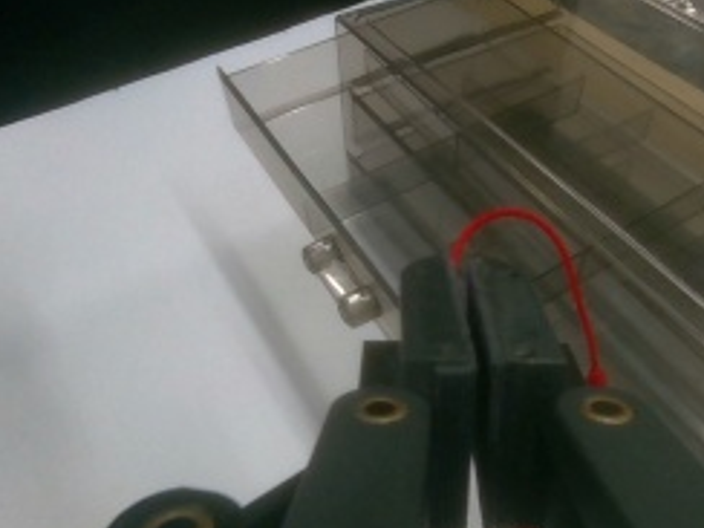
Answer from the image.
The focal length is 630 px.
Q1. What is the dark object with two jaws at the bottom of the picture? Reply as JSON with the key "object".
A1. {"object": "robot gripper"}

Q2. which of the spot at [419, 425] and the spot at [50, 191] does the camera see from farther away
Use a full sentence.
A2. Ranking the spot at [419, 425] and the spot at [50, 191] by depth, the farther comes out as the spot at [50, 191].

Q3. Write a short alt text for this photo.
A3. Robot gripper in front of an open clear drawer

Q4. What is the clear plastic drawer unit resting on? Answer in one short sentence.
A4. The drawer unit is resting on a white surface.

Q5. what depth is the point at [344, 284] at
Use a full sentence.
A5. The point at [344, 284] lies at roughly 199 mm from the camera.

